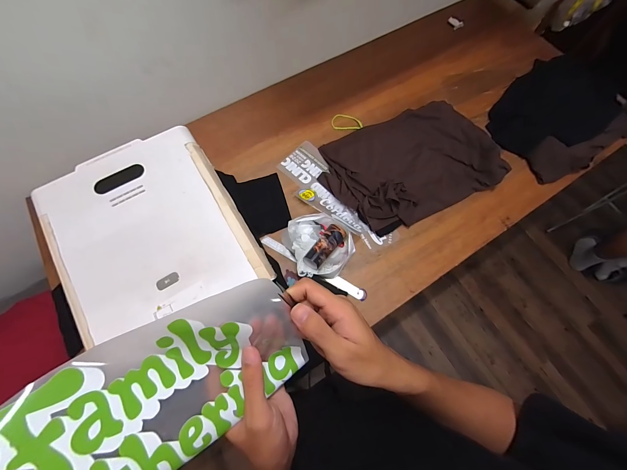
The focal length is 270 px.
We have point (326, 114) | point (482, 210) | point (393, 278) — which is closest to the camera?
point (393, 278)

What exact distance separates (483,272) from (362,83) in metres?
1.27

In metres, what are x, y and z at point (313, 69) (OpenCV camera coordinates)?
(-0.002, -0.663, 1.083)

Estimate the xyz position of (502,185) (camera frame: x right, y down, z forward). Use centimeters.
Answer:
(61.3, -16.2, 87.7)

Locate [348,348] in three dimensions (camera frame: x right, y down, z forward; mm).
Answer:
(31, 100, 238)

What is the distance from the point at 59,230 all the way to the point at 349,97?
968mm

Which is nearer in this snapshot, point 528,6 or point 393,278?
point 393,278

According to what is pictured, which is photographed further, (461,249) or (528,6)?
(528,6)

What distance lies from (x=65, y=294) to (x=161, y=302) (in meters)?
0.22

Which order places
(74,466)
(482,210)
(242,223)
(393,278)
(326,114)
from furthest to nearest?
(326,114), (482,210), (393,278), (242,223), (74,466)

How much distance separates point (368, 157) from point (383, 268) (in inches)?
14.27

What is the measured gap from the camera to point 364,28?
3.646 ft

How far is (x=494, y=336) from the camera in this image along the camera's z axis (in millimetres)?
1520

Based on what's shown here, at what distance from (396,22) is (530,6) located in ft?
1.75

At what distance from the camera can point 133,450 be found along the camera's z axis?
0.19 m

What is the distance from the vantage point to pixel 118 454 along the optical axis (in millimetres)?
186

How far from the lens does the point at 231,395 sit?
0.24 m

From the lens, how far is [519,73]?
3.504 ft

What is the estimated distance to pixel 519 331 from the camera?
159.2cm

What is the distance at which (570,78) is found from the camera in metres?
0.81

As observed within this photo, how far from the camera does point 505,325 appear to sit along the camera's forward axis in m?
1.53

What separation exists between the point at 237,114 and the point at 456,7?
1083 millimetres
